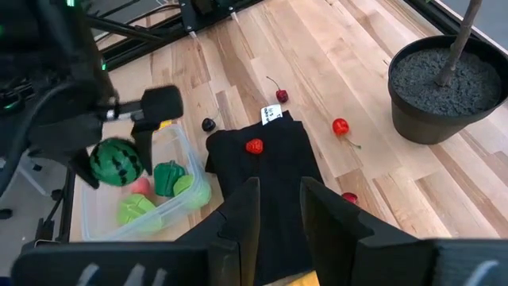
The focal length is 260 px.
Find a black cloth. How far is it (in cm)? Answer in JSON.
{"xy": [284, 163], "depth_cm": 38.9}
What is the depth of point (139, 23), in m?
0.709
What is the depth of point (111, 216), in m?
0.425
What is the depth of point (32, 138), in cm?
22.1
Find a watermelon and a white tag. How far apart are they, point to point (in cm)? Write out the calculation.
Watermelon: at (115, 162), depth ≈ 28.0 cm
White tag: at (271, 111), depth ≈ 45.0 cm
Gap in the image plane ≈ 19.4 cm
Depth gap = 45.0 - 28.0 = 17.0 cm
Total distance = √(gap in the image plane² + depth gap²) = √(19.4² + 17.0²) = 25.8 cm
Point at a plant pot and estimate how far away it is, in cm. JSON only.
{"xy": [425, 127], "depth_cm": 30.7}
